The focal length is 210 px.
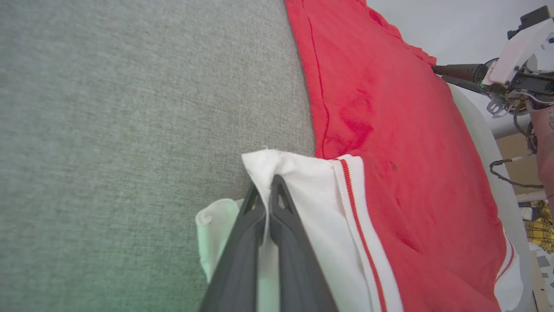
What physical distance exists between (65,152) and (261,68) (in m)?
0.106

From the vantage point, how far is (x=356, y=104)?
6.77 inches

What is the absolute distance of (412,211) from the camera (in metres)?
0.180

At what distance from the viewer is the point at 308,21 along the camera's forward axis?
0.173 meters

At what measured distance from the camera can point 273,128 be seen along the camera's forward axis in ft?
0.420

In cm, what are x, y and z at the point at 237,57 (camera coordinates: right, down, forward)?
(-2.3, -5.7, 13.1)

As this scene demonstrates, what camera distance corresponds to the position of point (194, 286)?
9.2 cm

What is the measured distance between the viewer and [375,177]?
0.157 m

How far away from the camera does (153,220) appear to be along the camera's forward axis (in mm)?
89

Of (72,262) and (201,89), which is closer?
(72,262)

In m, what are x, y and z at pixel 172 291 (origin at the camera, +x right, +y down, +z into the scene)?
(-0.043, 0.059, 0.087)

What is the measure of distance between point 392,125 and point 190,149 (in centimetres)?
17.8

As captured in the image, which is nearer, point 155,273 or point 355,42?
point 155,273

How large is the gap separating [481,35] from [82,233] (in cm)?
78.7

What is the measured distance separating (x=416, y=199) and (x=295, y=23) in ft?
0.593

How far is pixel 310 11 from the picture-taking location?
7.10 inches

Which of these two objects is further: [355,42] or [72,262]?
[355,42]
